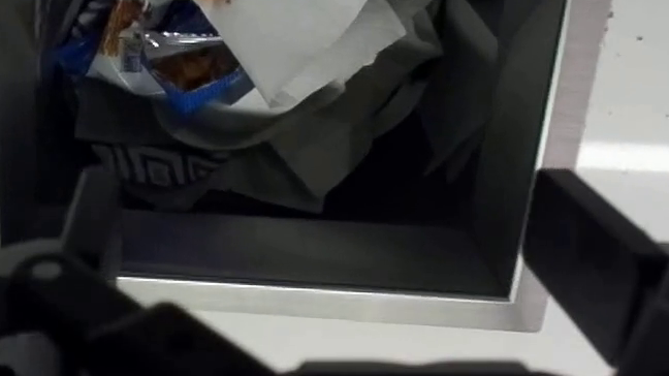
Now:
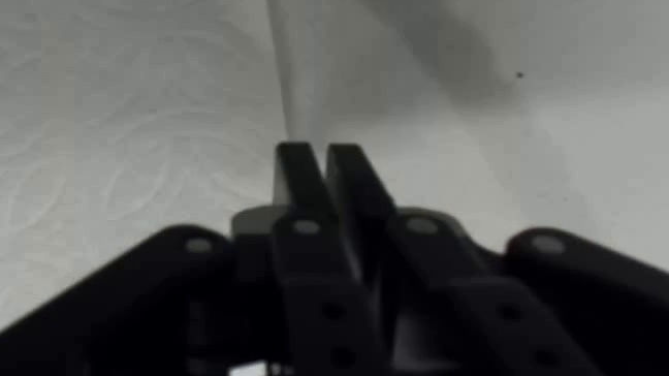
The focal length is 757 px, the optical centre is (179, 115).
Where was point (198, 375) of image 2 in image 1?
on the gripper
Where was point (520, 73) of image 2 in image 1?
out of view
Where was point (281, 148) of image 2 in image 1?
moved
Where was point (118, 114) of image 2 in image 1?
out of view
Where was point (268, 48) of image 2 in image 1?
out of view
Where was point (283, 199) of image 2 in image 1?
on the gripper
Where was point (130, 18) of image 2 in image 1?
out of view
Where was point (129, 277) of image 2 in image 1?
on the gripper
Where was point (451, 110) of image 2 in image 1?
out of view
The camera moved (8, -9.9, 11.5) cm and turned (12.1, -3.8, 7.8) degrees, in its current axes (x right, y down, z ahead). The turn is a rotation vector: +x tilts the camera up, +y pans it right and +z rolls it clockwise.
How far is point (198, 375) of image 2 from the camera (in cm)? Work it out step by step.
In image 1: it moves with the camera, so can't triangulate
Depth by eye ~ 12.3 cm
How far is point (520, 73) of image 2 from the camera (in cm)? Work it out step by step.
In image 1: out of view, so can't triangulate
Depth by eye ~ 18.1 cm
